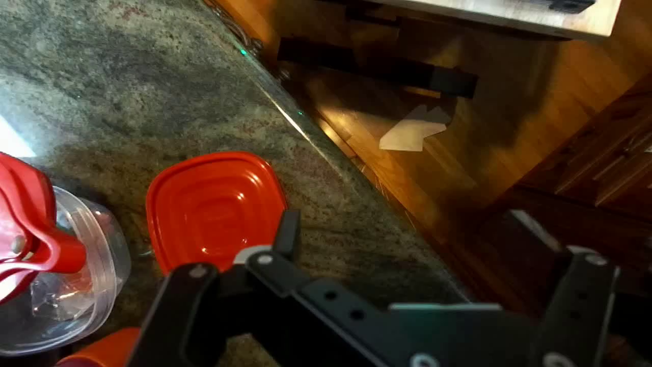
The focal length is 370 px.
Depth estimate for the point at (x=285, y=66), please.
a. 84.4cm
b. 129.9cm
b
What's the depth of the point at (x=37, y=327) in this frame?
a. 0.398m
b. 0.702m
a
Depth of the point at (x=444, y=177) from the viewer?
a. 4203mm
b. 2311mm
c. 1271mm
c
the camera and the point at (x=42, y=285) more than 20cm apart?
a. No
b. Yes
b
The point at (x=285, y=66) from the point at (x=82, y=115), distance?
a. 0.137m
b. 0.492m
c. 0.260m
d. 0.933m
d
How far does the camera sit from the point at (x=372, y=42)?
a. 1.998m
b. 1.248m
b
